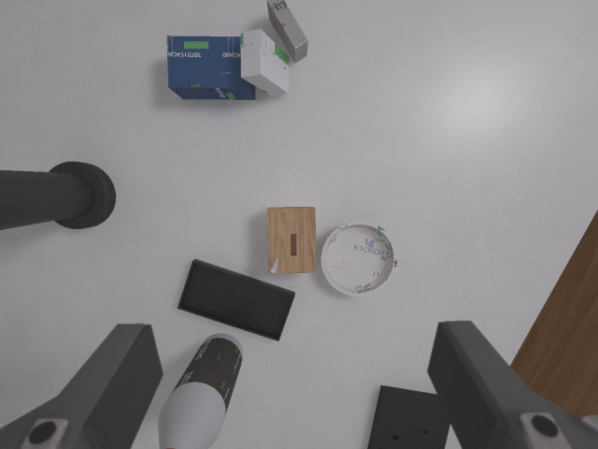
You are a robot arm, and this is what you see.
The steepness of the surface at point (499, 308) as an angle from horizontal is 0°.
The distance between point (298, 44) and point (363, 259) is 0.288 m.
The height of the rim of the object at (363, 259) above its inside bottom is 0.018 m.
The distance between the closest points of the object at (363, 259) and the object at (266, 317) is 0.050 m.
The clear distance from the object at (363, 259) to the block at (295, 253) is 0.008 m.
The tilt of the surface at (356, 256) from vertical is 90°.
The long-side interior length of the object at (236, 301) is 0.143 m.
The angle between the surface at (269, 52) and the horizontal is 67°.
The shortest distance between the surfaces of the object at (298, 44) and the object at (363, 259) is 0.223 m.
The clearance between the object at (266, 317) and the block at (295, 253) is 0.024 m.
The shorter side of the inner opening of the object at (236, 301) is 0.065 m.
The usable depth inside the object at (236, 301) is 0.010 m.
